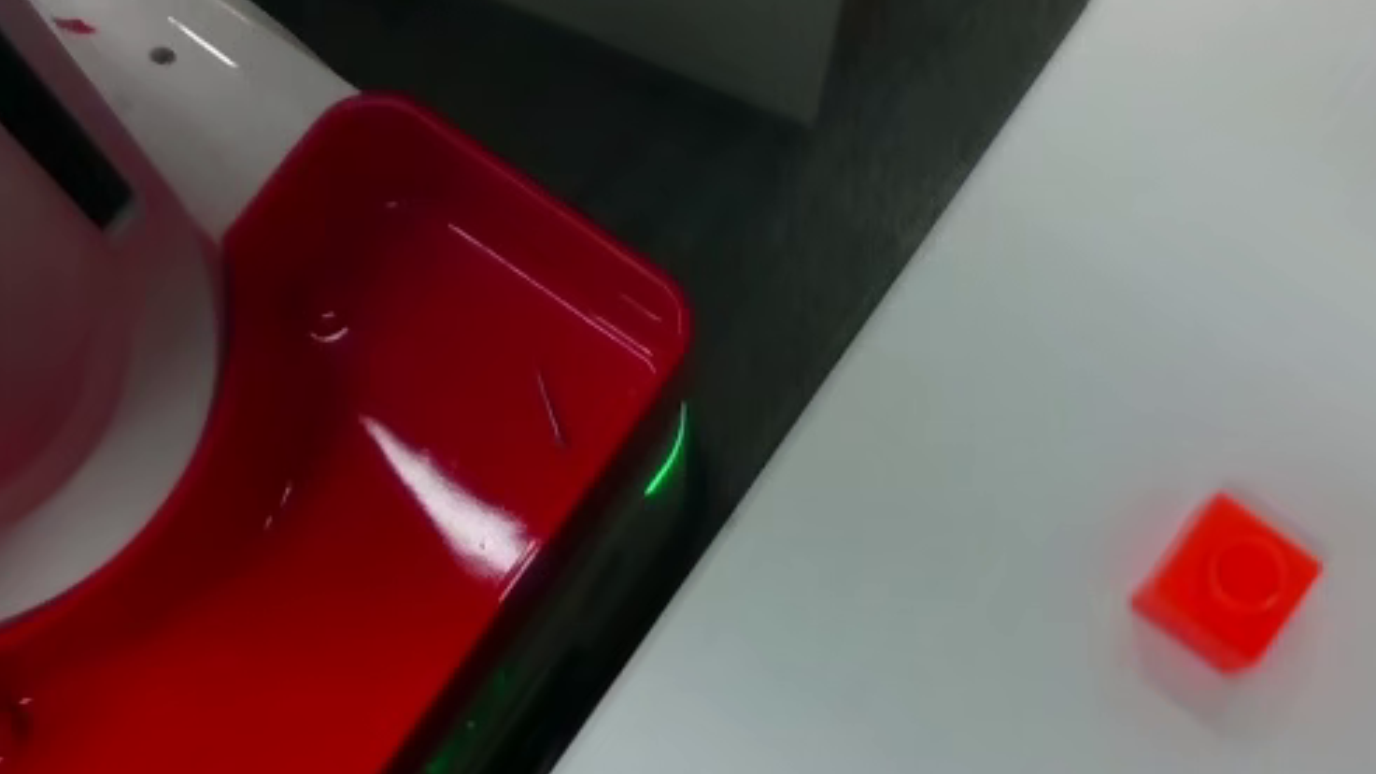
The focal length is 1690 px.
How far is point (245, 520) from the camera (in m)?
0.703
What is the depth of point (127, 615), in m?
0.673
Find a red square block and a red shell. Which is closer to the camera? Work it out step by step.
Red square block: pixel (1226, 581), depth: about 20.1 cm
Red shell: pixel (298, 699), depth: about 71.8 cm
Compare the depths: 20.1 < 71.8
Closer to the camera: red square block
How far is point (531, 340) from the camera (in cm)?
74.3
